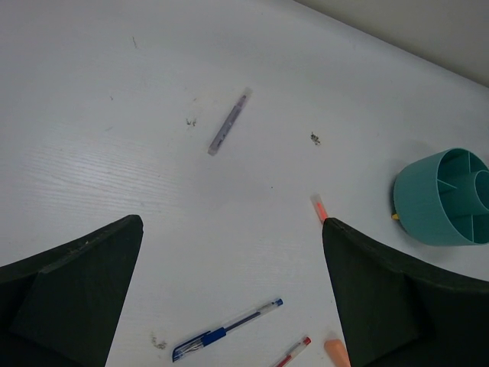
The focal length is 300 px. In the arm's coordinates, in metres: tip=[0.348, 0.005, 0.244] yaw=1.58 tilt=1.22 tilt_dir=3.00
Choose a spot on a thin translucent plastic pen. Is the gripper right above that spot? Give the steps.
Thin translucent plastic pen: at (209, 336)
Where the gripper would land: (162, 255)
Error right in the image ≈ 0.060 m
Error up in the image ≈ -0.091 m
Image right, in the arm's axes = (cos(yaw), sin(yaw)) = (cos(1.58), sin(1.58)) = (-0.009, 1.000)
Image up, in the arm's axes = (-sin(yaw), cos(yaw)) = (-1.000, -0.009)
Move = error right × image right + error up × image up = 0.060 × (-0.009, 1.000) + (-0.091) × (-1.000, -0.009) = (0.090, 0.061) m
Target = tip + move = (0.348, 0.005) + (0.090, 0.061) = (0.438, 0.066) m
Length of the move = √(0.090² + 0.061²) = 0.109 m
Lined up (within 0.02 m)? 0.109 ≥ 0.02, so no
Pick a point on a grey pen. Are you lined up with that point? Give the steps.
Grey pen: at (237, 110)
Where the gripper would land: (162, 255)
Error right in the image ≈ 0.086 m
Error up in the image ≈ 0.206 m
Image right, in the arm's axes = (cos(yaw), sin(yaw)) = (cos(1.58), sin(1.58)) = (-0.009, 1.000)
Image up, in the arm's axes = (-sin(yaw), cos(yaw)) = (-1.000, -0.009)
Move = error right × image right + error up × image up = 0.086 × (-0.009, 1.000) + 0.206 × (-1.000, -0.009) = (-0.207, 0.084) m
Target = tip + move = (0.348, 0.005) + (-0.207, 0.084) = (0.141, 0.089) m
Length of the move = √((-0.207)² + 0.084²) = 0.223 m
Lined up (within 0.02 m)? 0.223 ≥ 0.02, so no
